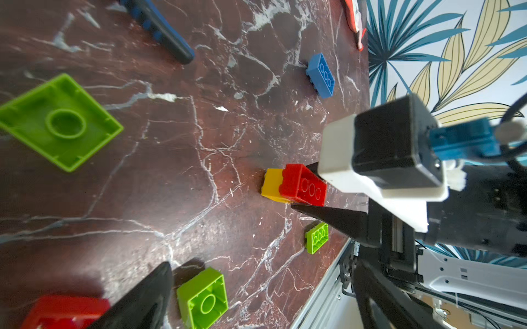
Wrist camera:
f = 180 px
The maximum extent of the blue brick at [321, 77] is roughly 7.0 centimeters.
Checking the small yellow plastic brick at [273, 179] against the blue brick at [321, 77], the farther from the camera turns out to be the blue brick.
